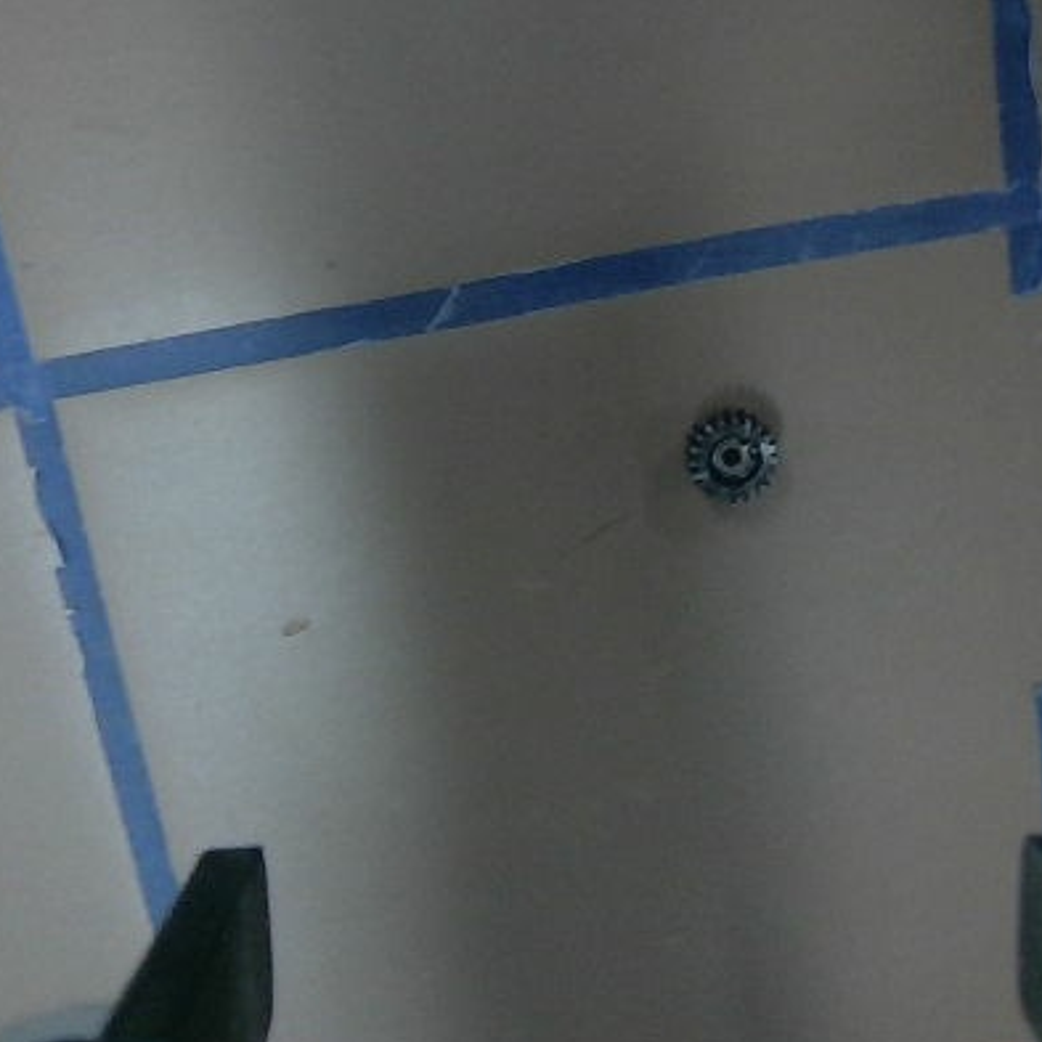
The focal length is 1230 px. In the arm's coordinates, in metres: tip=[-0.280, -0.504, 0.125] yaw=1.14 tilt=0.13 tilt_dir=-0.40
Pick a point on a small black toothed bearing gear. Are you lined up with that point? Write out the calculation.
Small black toothed bearing gear: pixel (730, 446)
Going straight down, the gripper lands at: (590, 535)
Gap right in the picture ≈ 0.033 m
Gap up in the picture ≈ 0.022 m
Picture right, in the arm's axes = (cos(yaw), sin(yaw)) = (cos(1.14), sin(1.14)) = (0.418, 0.909)
Picture up, in the arm's axes = (-sin(yaw), cos(yaw)) = (-0.909, 0.418)
Move = gap right · picture right + gap up · picture up = 0.033 · (0.418, 0.909) + 0.022 · (-0.909, 0.418) = (-0.006, 0.039) m
New position = tip + move = (-0.280, -0.504) + (-0.006, 0.039) = (-0.286, -0.465) m
Distance to move = √((-0.006)² + 0.039²) = 0.039 m
Lined up (within 0.02 m)? 0.039 ≥ 0.02, so no
